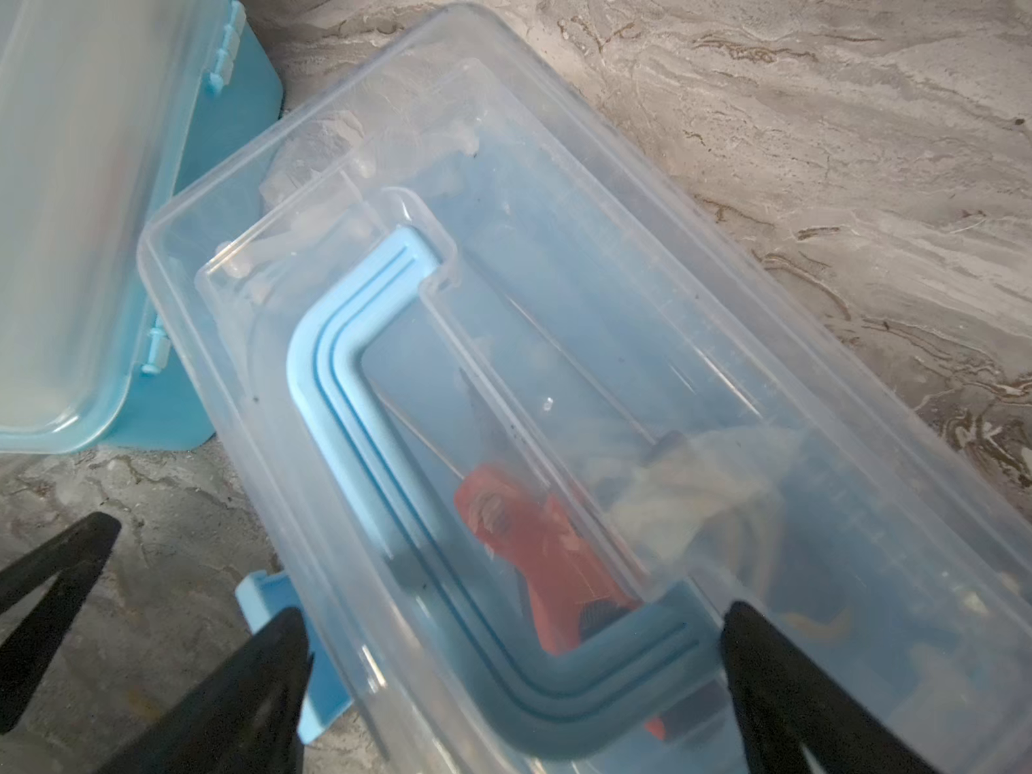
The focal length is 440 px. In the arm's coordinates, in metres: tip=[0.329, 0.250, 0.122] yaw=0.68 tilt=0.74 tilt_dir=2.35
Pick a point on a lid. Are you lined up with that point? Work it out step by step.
Lid: at (50, 88)
Where the gripper would land, going straight down: (542, 571)
Error right in the picture ~ -0.197 m
Error up in the picture ~ 0.178 m
Picture right, in the arm's axes = (cos(yaw), sin(yaw)) = (cos(0.68), sin(0.68)) = (0.778, 0.629)
Picture up, in the arm's axes = (-sin(yaw), cos(yaw)) = (-0.629, 0.778)
Move = error right * picture right + error up * picture up = -0.197 * (0.778, 0.629) + 0.178 * (-0.629, 0.778) = (-0.265, 0.015) m
Goal = tip + move = (0.329, 0.250) + (-0.265, 0.015) = (0.064, 0.265) m
Length of the move = sqrt((-0.265)**2 + 0.015**2) = 0.265 m
Lined up (within 0.02 m)? 0.265 >= 0.02, so no
